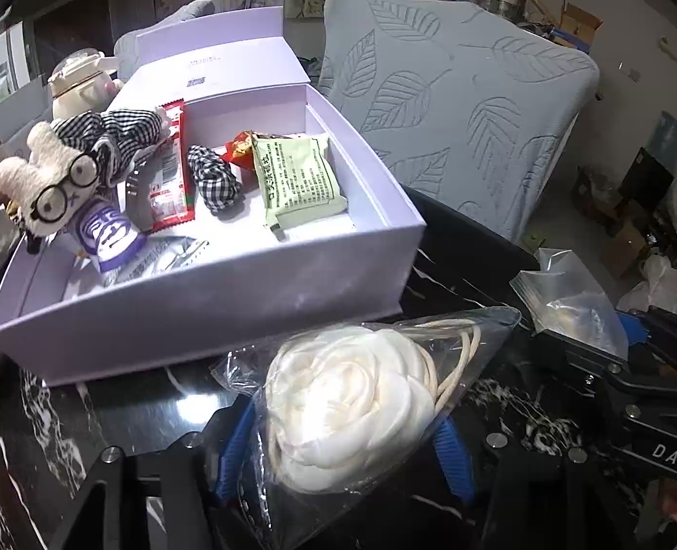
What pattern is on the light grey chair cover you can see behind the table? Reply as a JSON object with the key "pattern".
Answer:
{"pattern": "leaves"}
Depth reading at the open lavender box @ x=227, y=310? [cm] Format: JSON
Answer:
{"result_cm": 10.9}
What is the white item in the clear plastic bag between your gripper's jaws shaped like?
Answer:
A rose-like flower
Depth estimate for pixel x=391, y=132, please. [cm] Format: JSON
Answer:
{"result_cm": 42.0}
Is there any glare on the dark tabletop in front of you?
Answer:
Yes, a bright spot of light reflects off its glossy surface on the left.
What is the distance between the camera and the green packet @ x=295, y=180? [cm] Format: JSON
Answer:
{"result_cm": 17.8}
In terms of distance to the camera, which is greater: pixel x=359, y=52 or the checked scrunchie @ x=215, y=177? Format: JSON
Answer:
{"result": "pixel x=359, y=52"}
